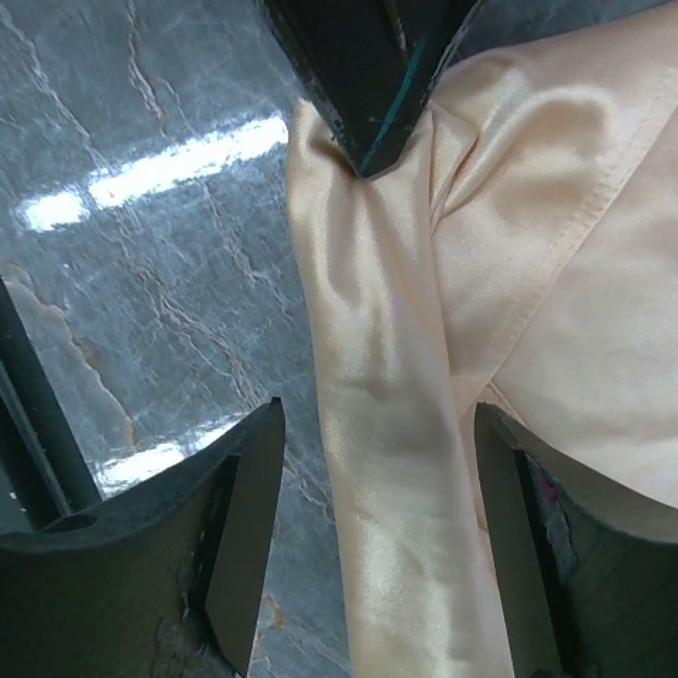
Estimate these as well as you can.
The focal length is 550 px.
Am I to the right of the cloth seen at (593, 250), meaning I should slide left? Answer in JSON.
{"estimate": false}

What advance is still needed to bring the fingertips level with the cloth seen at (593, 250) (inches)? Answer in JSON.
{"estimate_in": 2.5}

